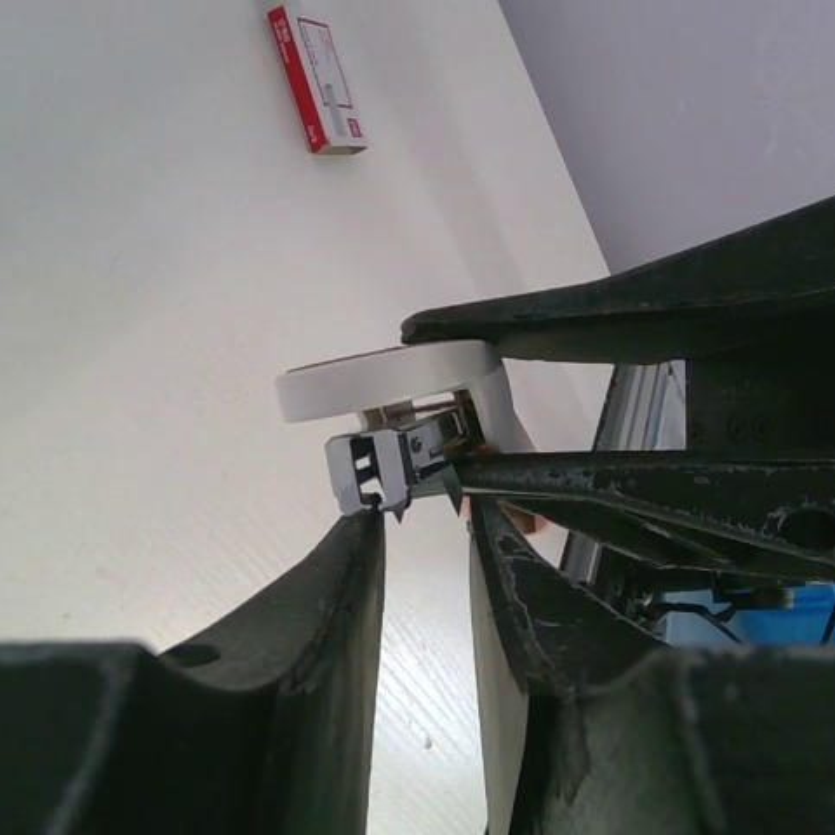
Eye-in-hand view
Prompt: how far r the fingers from the red-and-white box at (329,82)
In centimeters, please. Round it.
Response: 29 centimeters

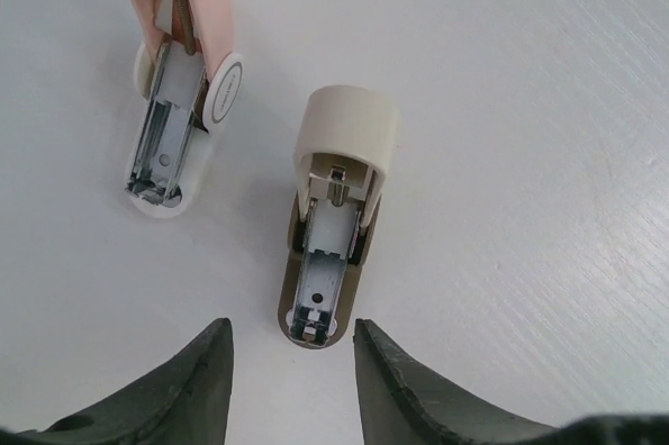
Prompt: how far r the fingers from the stapler at (350,118)
In centimeters, please. Round it.
Response: 6 centimeters

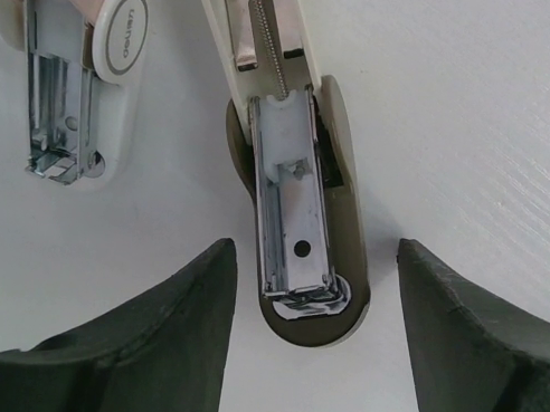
Prompt: how far r the fingers from the stapler at (67,28)
In centimeters, please. Round it.
Response: 9 centimeters

